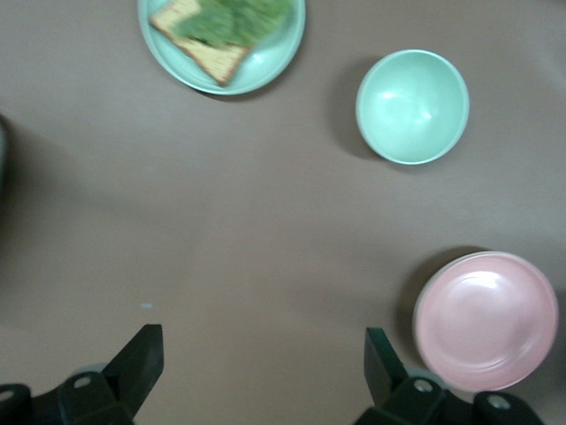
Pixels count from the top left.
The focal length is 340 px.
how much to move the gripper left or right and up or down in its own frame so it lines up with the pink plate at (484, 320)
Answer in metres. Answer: It's 0.290 metres right and 0.113 metres down in the gripper's frame.
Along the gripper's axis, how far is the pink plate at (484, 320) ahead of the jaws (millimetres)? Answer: Something like 307 millimetres.
